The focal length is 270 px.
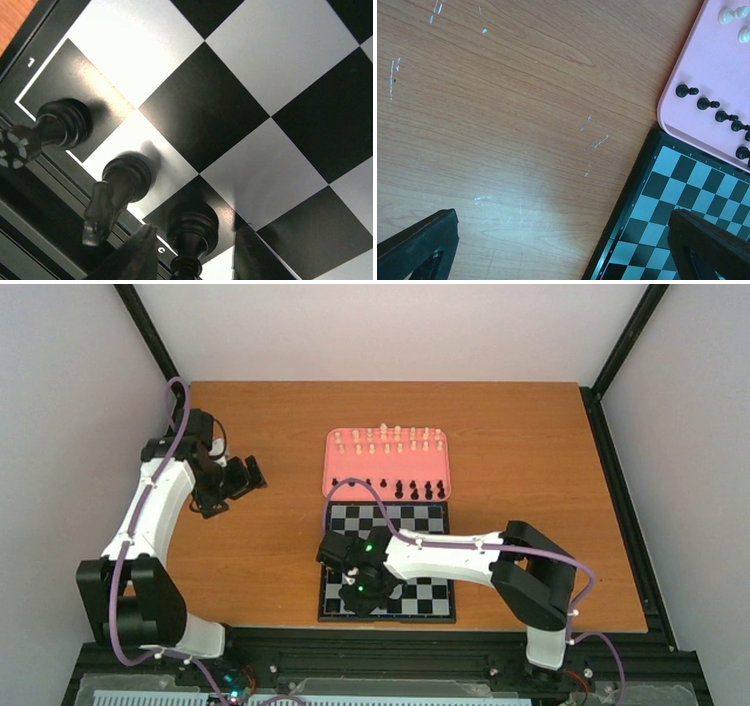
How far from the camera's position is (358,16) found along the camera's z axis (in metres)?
0.072

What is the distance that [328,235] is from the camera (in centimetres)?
9.5

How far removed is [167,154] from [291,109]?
44 millimetres

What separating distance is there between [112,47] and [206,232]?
0.070 meters

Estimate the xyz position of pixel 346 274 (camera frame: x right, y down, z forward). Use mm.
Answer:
(62, 52, 99)

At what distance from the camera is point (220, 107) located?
3.42 inches

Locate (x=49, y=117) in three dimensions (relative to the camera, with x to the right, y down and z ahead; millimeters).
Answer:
(-45, -7, 88)

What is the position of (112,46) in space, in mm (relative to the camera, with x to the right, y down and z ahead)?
(-24, -30, 87)

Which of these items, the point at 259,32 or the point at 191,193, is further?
the point at 191,193

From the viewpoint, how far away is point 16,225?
0.470 feet

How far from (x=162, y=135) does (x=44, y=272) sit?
121mm

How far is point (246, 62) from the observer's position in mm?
81

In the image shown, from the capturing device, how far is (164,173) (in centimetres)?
9.8

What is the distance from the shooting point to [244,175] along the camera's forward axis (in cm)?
9.3

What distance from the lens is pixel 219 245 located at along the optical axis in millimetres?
104

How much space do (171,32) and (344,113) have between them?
0.194ft

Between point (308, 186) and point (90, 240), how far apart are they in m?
0.072

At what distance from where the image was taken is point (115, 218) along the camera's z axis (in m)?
0.082

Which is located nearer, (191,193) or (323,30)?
(323,30)

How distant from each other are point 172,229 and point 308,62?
0.072 metres

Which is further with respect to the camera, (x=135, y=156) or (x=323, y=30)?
(x=135, y=156)
